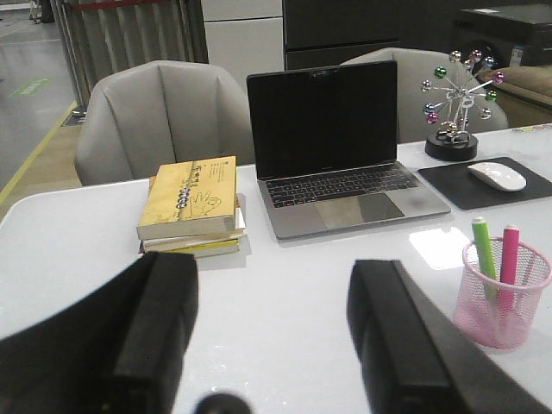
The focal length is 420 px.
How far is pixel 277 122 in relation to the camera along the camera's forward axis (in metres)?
0.82

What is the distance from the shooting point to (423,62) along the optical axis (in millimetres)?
1147

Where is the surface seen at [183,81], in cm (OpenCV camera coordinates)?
(-25.2, -28.7, 114.6)

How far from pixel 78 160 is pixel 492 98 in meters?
0.94

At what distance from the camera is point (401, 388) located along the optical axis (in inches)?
2.84

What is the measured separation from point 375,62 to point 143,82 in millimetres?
617

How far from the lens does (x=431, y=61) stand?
1.14 meters

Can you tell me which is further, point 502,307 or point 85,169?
point 85,169

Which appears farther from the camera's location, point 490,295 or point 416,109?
point 416,109

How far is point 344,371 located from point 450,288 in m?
0.20

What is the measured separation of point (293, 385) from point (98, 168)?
78.4 cm

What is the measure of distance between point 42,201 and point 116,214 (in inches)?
7.02

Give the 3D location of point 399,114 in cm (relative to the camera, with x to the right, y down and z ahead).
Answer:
(34.1, -20.4, 117.7)

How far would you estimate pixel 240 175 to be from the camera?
89.8cm

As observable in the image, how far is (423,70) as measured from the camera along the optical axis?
1146mm

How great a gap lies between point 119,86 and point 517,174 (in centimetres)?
93.2

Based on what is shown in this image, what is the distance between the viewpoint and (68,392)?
2.51 inches

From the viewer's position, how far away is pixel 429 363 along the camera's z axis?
0.249 ft

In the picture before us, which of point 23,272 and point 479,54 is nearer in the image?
point 23,272

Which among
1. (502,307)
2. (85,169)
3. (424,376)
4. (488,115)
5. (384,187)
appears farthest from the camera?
(85,169)

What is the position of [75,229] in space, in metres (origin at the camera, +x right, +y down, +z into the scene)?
(-0.353, 0.074, 0.748)

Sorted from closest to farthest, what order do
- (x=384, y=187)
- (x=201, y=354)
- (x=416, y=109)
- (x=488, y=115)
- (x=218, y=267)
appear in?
(x=201, y=354), (x=218, y=267), (x=384, y=187), (x=488, y=115), (x=416, y=109)

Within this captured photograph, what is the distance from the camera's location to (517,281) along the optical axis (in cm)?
49.8
